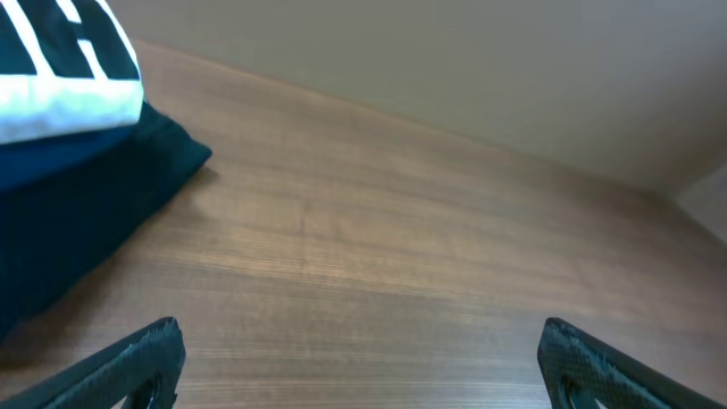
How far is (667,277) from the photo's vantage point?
56.5cm

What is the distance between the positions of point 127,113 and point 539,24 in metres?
0.581

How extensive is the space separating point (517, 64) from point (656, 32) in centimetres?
23.3

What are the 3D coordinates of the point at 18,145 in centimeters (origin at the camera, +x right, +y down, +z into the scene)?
(-17.4, -3.0, 18.4)

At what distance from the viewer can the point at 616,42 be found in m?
0.602

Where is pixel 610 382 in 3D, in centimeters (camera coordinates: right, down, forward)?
(4.6, 3.3, 6.9)

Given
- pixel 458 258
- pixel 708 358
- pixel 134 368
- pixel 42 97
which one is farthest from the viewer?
pixel 708 358

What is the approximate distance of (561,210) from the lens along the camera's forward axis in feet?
1.980

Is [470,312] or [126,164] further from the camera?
[470,312]

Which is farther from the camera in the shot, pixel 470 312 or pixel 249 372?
pixel 470 312

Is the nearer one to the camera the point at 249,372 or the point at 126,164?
the point at 249,372

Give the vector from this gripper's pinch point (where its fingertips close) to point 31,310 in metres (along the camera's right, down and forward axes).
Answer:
(-0.168, 0.020, 0.090)

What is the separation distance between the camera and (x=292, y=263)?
31.6cm

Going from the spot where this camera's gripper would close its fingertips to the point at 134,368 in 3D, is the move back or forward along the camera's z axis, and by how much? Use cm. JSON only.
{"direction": "back", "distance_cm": 2.0}

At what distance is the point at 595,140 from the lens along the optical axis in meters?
0.735

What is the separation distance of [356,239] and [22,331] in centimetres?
24.9

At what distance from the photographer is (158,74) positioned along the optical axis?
456 millimetres

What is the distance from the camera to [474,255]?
421 mm

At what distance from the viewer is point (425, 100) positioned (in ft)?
2.052

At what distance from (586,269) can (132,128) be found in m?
0.541

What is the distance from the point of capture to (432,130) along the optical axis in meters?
0.647

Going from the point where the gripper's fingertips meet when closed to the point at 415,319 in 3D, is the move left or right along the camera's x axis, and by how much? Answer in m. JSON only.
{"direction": "right", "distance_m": 0.045}

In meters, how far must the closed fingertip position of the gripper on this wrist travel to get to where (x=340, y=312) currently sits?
0.208

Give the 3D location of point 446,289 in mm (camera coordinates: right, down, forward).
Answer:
(82, 82, 363)

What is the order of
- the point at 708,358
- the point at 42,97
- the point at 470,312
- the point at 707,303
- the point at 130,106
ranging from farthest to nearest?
the point at 707,303, the point at 708,358, the point at 470,312, the point at 130,106, the point at 42,97

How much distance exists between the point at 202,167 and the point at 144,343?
312 millimetres

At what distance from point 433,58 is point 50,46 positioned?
0.500m
